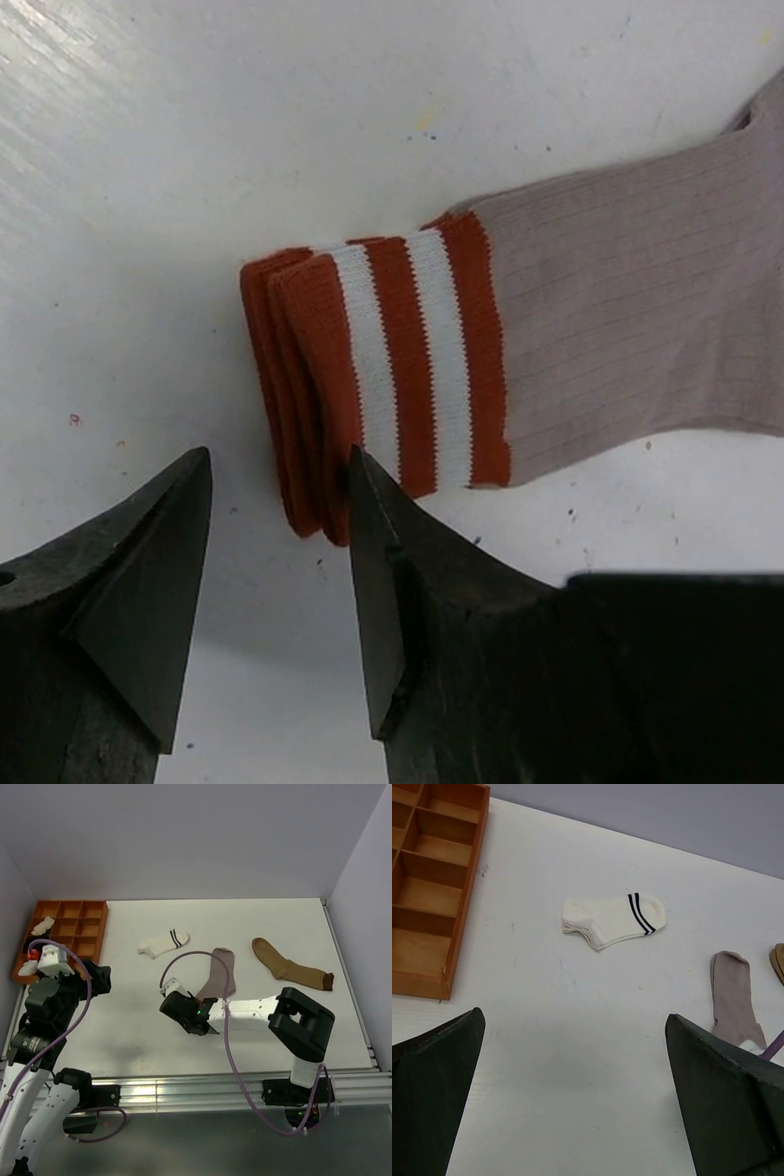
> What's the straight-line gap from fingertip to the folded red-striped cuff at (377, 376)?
3.3 centimetres
